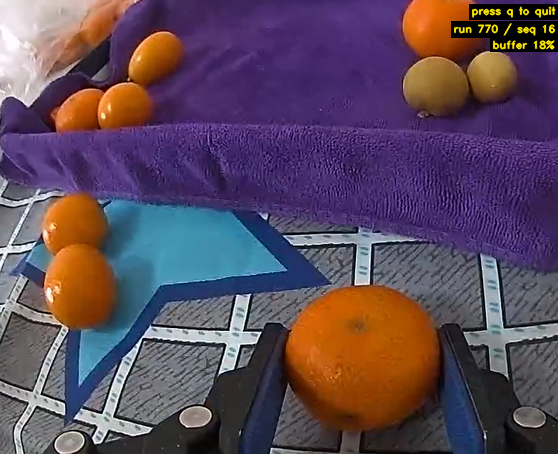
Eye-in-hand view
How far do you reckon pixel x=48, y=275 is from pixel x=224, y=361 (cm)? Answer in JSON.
{"estimate_cm": 8.2}
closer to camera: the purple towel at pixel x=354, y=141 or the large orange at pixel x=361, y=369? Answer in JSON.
{"estimate": "large orange"}
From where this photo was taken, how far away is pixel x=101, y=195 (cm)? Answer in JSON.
{"estimate_cm": 21.4}
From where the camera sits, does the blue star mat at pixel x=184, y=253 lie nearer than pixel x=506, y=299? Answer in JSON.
{"estimate": false}
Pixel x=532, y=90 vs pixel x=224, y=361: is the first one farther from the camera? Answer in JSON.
{"estimate": true}
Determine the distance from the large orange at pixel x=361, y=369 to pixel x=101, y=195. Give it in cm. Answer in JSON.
{"estimate_cm": 17.1}
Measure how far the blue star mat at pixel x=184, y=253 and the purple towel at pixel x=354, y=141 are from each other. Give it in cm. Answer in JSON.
{"estimate_cm": 8.4}
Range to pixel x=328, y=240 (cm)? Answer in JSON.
{"estimate_cm": 15.6}
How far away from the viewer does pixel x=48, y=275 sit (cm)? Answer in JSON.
{"estimate_cm": 15.7}
